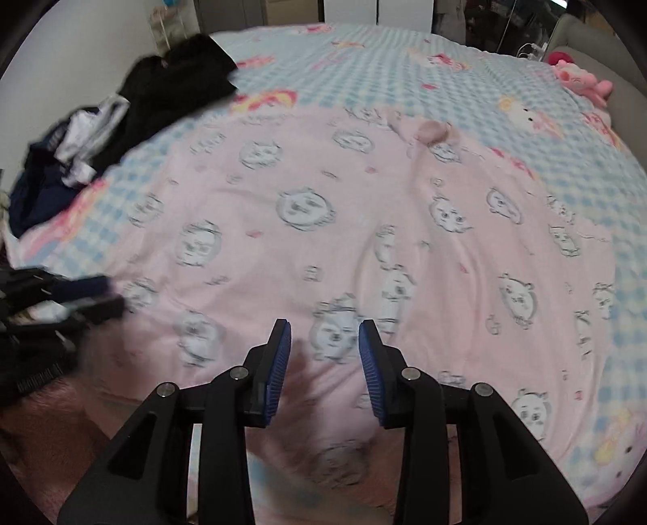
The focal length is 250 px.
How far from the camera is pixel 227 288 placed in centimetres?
15.1

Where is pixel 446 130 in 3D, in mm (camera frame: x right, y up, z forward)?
(149, 160, 239)

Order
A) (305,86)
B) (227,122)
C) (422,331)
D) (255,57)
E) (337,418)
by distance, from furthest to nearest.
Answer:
(255,57), (305,86), (227,122), (422,331), (337,418)

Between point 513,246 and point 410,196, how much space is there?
9.8cm

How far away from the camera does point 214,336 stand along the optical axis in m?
0.135

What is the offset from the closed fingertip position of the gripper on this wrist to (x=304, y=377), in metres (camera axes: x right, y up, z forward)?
(-0.011, -0.025, -0.008)

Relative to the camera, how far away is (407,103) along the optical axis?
11.38 inches

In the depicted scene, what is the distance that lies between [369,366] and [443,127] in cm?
28.4

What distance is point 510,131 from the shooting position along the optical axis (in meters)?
0.266

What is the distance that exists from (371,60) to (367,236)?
20.59 inches

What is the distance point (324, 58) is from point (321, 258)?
0.568 meters

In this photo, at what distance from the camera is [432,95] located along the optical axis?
312 millimetres

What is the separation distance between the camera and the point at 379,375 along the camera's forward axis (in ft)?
0.264

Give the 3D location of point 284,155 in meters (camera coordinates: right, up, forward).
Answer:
(-0.036, 0.102, 0.217)

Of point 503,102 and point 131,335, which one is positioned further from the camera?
point 503,102

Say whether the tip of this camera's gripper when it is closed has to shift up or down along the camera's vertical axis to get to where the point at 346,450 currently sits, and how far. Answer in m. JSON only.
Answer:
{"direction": "down", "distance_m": 0.060}

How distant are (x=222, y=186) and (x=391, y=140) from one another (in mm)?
174

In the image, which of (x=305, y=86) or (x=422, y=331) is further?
(x=305, y=86)

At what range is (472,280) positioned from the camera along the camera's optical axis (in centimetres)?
14.4

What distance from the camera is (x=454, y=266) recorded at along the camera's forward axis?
150mm

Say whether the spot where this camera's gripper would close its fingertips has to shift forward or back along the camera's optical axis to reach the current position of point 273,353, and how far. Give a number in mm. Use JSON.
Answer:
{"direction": "back", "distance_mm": 39}

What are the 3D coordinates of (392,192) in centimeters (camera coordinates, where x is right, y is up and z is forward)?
(5.7, 5.7, 18.8)

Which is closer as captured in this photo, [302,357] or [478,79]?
[302,357]

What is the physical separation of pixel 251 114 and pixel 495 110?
0.420 m

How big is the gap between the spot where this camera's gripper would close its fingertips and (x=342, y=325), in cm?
1.2

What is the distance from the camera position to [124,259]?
0.166 meters

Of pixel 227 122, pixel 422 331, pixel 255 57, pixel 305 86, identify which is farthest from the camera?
pixel 255 57
